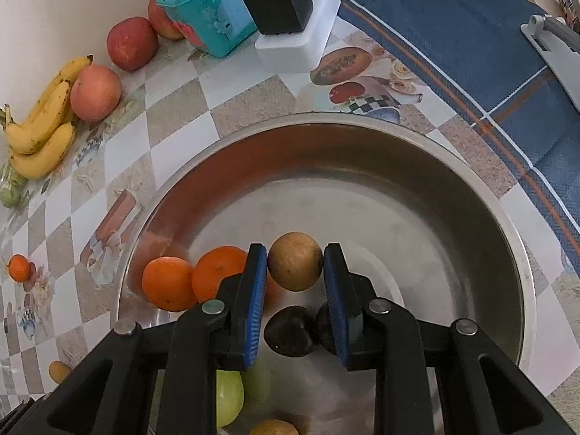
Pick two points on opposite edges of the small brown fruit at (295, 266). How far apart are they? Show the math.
Physical size ≈ 2.8 cm
Endpoints: (295, 231), (295, 291)
Apparent size = 291 - 231 = 60 px
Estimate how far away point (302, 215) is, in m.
0.17
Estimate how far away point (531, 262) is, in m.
0.12
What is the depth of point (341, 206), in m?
0.17
